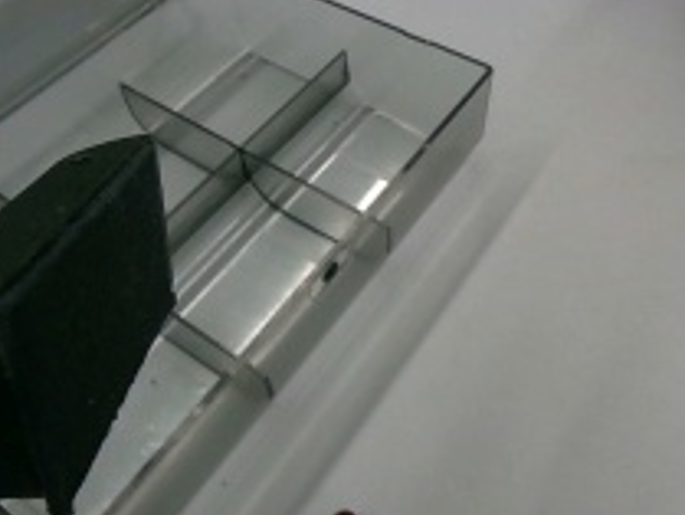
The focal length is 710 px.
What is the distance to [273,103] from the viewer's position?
290 millimetres

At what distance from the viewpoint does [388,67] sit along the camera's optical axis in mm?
259

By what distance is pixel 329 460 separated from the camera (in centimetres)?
20.8

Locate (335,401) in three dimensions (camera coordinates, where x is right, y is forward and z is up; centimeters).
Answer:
(-0.2, 21.8, -4.3)

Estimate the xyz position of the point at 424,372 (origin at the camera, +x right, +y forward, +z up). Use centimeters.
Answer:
(2.5, 22.0, -3.5)

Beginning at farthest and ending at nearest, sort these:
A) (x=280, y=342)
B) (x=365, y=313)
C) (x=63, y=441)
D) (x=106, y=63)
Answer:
(x=106, y=63), (x=365, y=313), (x=280, y=342), (x=63, y=441)

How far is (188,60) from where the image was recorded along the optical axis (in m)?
0.293

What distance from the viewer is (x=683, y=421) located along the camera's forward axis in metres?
0.204

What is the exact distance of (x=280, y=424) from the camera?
0.706 ft

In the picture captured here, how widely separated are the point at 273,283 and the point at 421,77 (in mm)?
90

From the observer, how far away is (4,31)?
1.080 ft

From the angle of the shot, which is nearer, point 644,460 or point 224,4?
point 644,460

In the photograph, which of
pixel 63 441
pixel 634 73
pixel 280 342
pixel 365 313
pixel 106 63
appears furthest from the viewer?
pixel 634 73

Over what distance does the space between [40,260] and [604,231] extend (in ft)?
0.686

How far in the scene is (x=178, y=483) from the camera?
0.186m

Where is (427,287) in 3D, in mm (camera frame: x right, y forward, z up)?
(29, 238, -10)

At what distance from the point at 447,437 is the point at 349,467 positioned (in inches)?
1.16

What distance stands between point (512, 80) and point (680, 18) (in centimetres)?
8.9

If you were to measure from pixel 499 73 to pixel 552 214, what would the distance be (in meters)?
0.077

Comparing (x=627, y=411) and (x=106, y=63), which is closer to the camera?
(x=627, y=411)

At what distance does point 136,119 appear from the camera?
0.918 ft

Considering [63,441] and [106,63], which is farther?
[106,63]

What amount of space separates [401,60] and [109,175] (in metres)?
0.181
